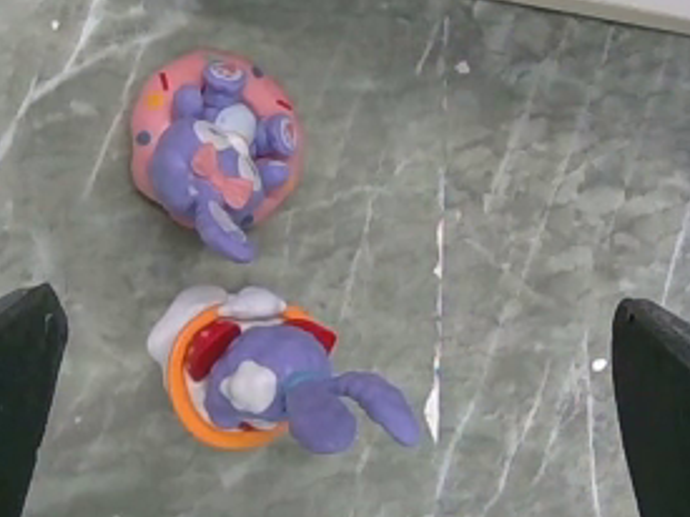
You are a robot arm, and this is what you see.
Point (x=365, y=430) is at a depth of 0.377 m.
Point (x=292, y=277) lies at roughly 0.365 m from the camera.
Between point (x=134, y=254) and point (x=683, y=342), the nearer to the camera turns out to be point (x=683, y=342).
